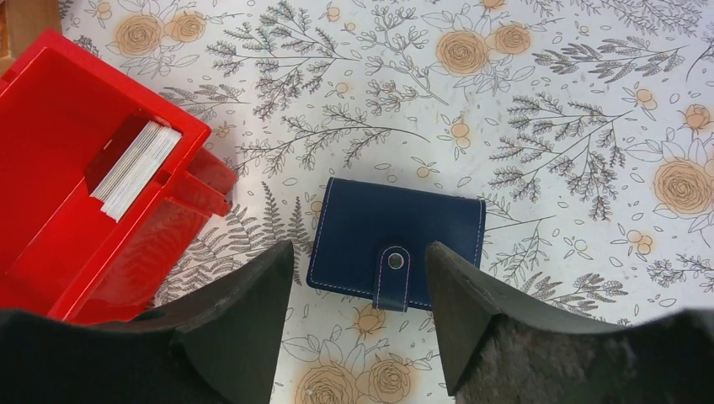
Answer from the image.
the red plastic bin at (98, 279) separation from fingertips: 129 mm
